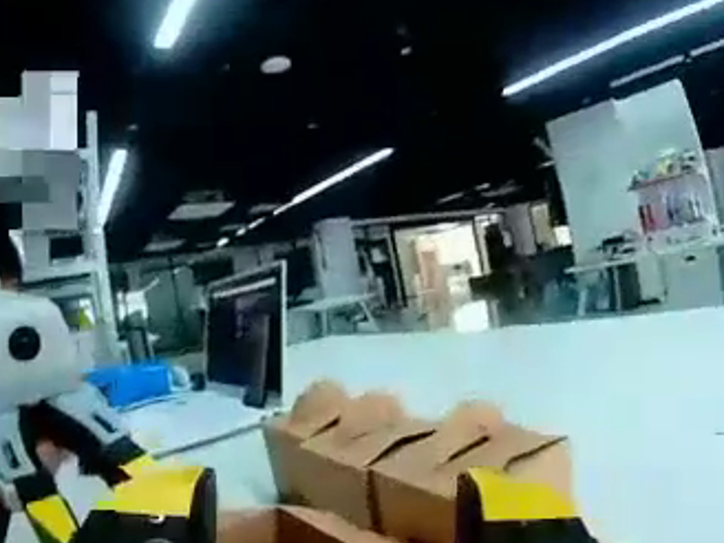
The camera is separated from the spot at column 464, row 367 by 87.5 centimeters.
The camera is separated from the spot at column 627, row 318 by 92.8 centimeters.
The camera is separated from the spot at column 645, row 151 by 332.9 centimeters.
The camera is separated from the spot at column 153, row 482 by 8.9 centimeters.
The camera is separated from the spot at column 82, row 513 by 39.9 centimeters.
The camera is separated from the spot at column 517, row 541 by 7.0 centimeters.
